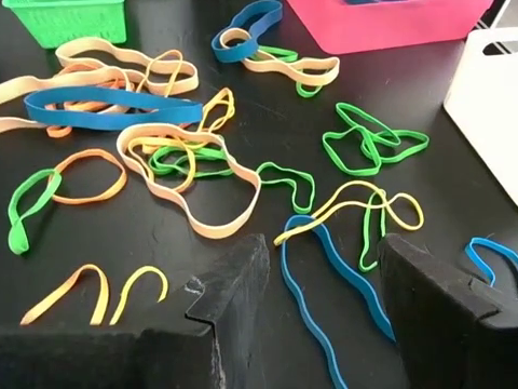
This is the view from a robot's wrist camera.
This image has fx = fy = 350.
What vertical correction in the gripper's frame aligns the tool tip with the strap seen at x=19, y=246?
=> The up/down move of the end effector in its own frame that lines it up with the strap seen at x=19, y=246 is 0.069 m down.
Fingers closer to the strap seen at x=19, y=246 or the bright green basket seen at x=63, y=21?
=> From the fingertips, the nearer of the bright green basket and the strap seen at x=19, y=246 is the strap.
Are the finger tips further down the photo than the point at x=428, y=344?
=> No.
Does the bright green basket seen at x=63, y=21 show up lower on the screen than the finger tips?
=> No.
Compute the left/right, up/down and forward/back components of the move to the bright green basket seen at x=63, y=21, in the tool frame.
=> The TCP reaches the bright green basket seen at x=63, y=21 after a tool-frame translation of 0.259 m left, 0.095 m up and 0.315 m forward.
